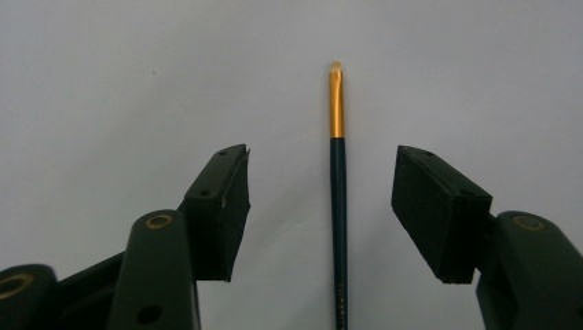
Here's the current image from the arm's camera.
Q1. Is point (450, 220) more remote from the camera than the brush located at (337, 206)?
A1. No.

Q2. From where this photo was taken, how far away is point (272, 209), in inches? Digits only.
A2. 6.3

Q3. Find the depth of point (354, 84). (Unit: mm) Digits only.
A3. 162

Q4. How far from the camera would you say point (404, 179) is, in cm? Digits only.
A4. 9.6

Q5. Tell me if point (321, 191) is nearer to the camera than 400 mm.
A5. Yes.

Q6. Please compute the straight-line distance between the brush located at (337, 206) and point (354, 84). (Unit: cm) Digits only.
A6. 6.7

